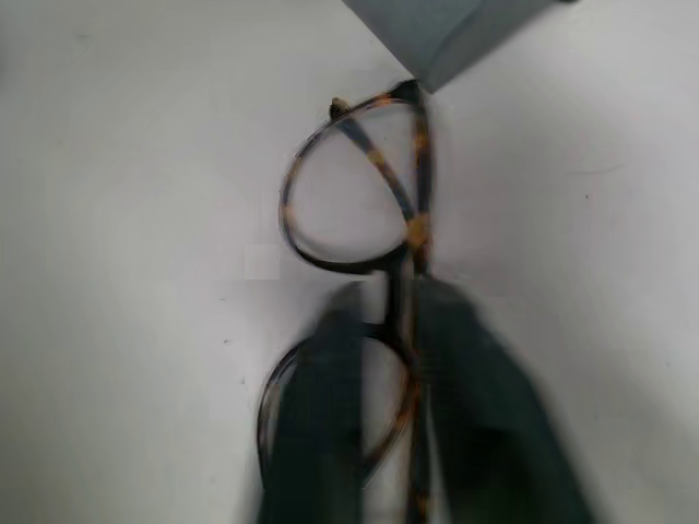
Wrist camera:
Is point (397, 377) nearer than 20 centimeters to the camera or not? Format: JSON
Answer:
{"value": true}
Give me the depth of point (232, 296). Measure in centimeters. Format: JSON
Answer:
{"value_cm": 12.1}
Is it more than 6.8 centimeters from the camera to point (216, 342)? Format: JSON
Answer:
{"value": true}
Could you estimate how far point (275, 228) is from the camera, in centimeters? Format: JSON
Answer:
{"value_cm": 12.4}
